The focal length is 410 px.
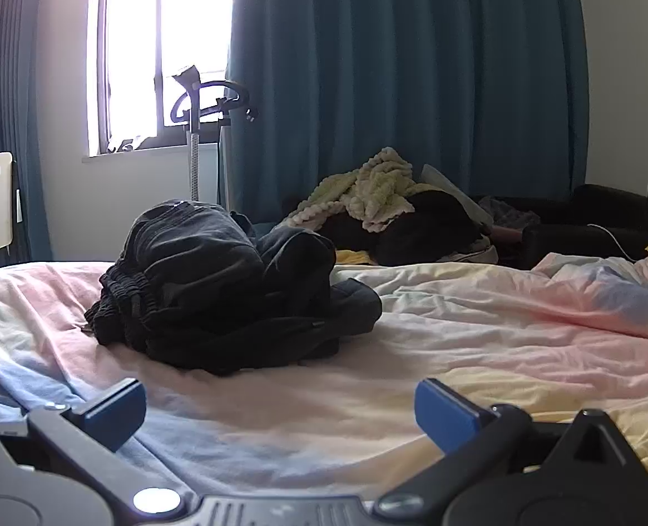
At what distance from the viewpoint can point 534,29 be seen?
1521 millimetres

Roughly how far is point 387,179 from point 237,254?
101.1 centimetres

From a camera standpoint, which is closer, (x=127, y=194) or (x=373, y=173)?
(x=373, y=173)

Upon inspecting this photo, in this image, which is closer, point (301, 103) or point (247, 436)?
point (247, 436)

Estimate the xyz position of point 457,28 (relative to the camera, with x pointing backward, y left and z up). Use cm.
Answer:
(-151.5, -59.4, 100.6)

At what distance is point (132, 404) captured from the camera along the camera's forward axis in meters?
0.11

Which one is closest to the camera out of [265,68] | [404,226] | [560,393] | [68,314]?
[560,393]

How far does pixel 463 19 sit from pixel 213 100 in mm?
1112

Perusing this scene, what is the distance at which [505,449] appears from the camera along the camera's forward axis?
2.77 inches

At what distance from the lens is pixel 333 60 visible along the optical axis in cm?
155.2

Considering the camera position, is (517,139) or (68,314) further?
(517,139)

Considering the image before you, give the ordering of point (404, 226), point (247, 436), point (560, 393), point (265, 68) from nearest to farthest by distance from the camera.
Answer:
point (247, 436), point (560, 393), point (404, 226), point (265, 68)

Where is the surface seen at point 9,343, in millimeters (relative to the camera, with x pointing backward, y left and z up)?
(-416, 402, -100)

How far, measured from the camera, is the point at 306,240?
51.1 cm

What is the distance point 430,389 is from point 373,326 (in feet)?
1.22

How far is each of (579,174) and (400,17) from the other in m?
1.11

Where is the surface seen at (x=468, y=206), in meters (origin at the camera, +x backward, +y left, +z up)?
(-1.379, -0.503, 0.200)

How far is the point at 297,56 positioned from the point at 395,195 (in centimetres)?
71.8

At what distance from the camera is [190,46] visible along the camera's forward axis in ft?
5.42

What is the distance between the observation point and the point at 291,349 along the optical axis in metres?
0.43

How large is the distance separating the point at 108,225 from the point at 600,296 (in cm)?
187.8

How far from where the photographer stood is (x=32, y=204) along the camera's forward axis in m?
1.62

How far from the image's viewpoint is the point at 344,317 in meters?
0.47
